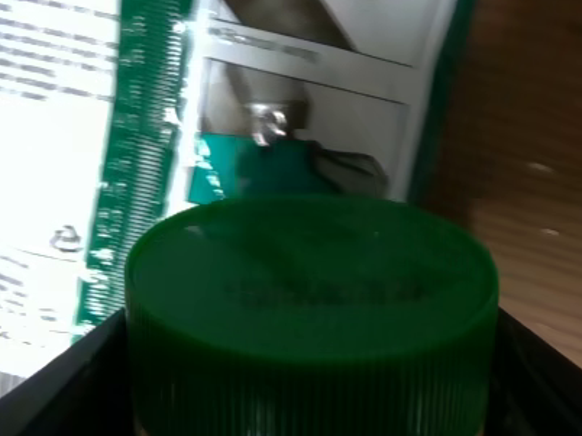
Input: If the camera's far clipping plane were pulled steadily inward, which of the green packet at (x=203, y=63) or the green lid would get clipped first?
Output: the green packet
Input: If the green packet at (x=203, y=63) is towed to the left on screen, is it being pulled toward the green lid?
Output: no
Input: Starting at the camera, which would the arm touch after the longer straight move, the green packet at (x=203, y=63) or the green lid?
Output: the green packet
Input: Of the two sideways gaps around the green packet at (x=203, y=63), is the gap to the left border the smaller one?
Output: yes
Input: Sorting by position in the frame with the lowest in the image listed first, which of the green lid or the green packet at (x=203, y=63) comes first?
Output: the green lid
